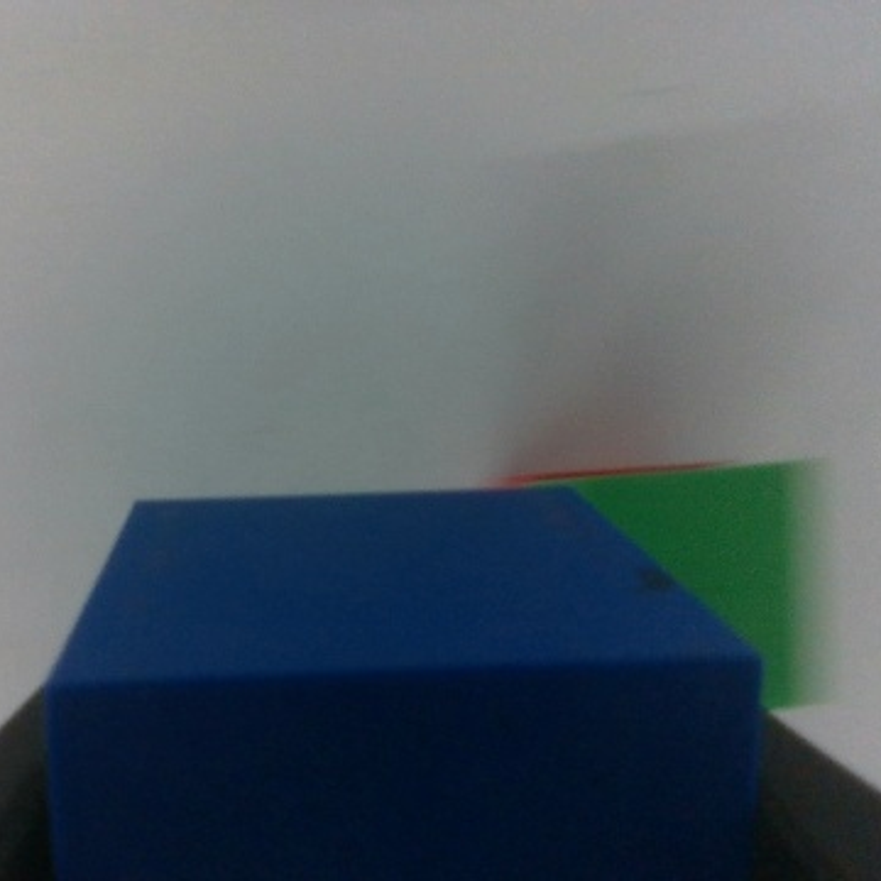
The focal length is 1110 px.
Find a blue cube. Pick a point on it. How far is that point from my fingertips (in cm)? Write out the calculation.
Where the fingertips would meet: at (378, 730), depth ≈ 11.9 cm
Blue cube: at (400, 683), depth ≈ 9.3 cm
Ahead = object depth - fingertip depth = 9.3 - 11.9 = -2.6 cm
Right of the fingertips ≈ 0.1 cm
Down from the fingertips ≈ -1.1 cm
Straight-line distance = √(ahead² + right² + down²) = √((-2.6)² + 0.1² + (-1.1)²) = 2.8 cm
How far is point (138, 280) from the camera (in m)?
0.323
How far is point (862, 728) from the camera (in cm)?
32.4
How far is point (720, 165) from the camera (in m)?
0.329
